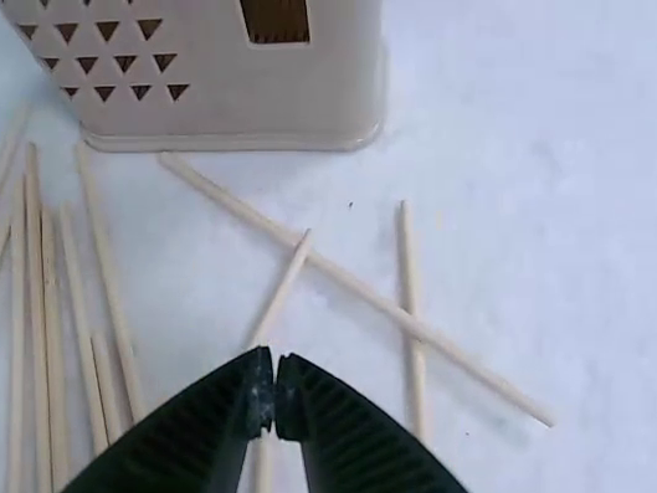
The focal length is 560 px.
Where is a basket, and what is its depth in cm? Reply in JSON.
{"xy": [210, 75], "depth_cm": 22.7}
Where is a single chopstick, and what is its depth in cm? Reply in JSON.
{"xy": [285, 280], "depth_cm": 23.2}
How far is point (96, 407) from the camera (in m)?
0.218
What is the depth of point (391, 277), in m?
0.226
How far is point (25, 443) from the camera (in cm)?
21.7
